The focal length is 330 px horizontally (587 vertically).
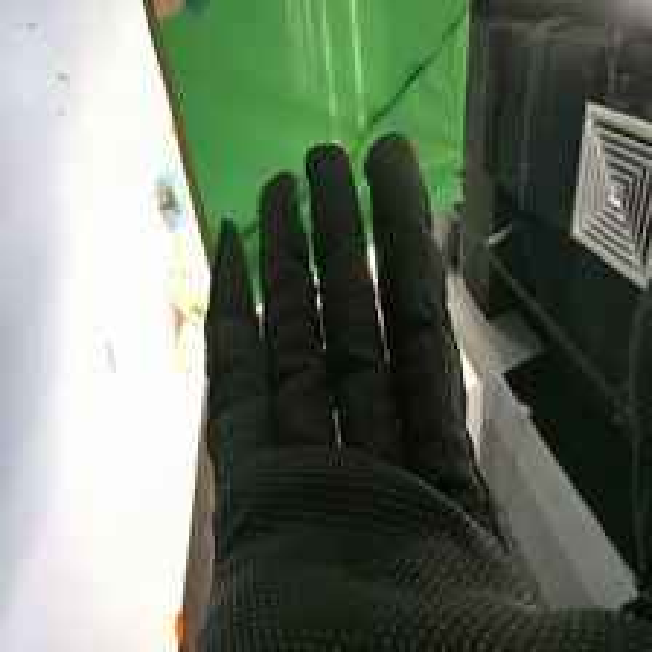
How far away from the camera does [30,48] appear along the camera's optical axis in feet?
0.58

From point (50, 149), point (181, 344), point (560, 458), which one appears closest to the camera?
point (50, 149)

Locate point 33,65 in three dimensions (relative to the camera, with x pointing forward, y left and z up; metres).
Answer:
(0.178, 0.161, 0.079)

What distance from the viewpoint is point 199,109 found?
104.1cm

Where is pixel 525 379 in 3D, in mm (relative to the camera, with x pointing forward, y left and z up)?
(2115, -1268, -205)

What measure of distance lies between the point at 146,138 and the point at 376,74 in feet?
3.27

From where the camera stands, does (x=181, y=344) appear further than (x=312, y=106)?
No

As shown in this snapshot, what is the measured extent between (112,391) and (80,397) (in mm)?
26

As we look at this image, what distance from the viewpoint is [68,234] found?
0.18 metres

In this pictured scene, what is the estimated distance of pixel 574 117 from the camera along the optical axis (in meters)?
1.45

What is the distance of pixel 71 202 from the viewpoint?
18.9cm

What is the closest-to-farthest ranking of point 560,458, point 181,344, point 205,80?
point 181,344
point 205,80
point 560,458

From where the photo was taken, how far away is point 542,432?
1973mm

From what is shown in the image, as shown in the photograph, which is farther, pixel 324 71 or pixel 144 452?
pixel 324 71

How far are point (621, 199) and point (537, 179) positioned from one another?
1.270 feet

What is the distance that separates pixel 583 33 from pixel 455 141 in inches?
25.57

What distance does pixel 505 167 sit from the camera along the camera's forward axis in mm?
1851

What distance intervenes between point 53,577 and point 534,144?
1.99m

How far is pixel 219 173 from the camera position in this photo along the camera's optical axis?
1103 millimetres

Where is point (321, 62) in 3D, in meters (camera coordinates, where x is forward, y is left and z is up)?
(1.088, 0.026, 0.487)

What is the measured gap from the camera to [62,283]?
173 mm

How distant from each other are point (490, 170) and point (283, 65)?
4.647 ft

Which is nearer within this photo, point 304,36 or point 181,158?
point 181,158
